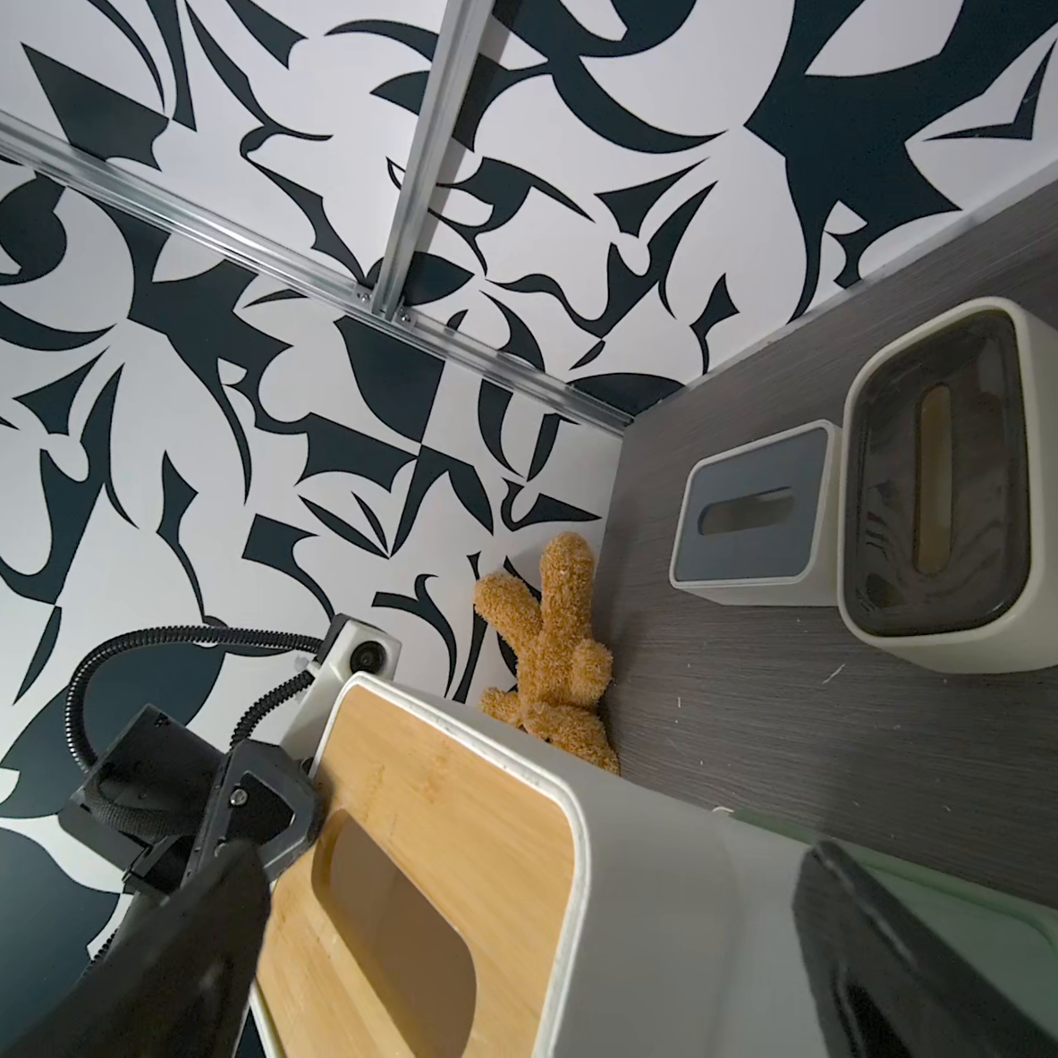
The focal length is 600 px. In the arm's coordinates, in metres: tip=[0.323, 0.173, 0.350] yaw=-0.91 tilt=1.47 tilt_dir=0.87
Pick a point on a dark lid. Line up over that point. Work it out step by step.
Dark lid: pixel (937, 467)
Where the gripper would land: right of the picture
Error right in the picture ≈ 0.012 m (measured parallel to the ground, though from here the point appears left of the landing spot)
Error up in the picture ≈ 0.258 m
Picture right, in the arm's axes = (cos(yaw), sin(yaw)) = (cos(-0.91), sin(-0.91)) = (0.614, -0.790)
Picture up, in the arm's axes = (-sin(yaw), cos(yaw)) = (0.790, 0.614)
Move = error right * picture right + error up * picture up = 0.012 * (0.614, -0.790) + 0.258 * (0.790, 0.614) = (0.211, 0.149) m
New position = tip + move = (0.323, 0.173) + (0.211, 0.149) = (0.534, 0.322) m
Distance to move = sqrt(0.211^2 + 0.149^2) = 0.258 m
Lined up before the move (within 0.02 m)? 0.258 >= 0.02, so no
